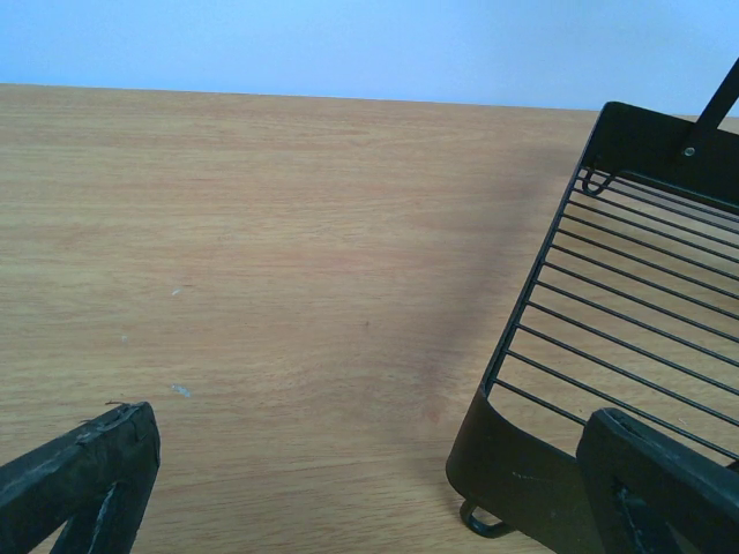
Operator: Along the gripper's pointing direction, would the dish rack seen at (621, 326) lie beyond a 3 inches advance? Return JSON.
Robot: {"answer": true}
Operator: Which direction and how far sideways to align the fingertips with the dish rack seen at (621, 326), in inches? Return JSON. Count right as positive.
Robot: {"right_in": 5.5}
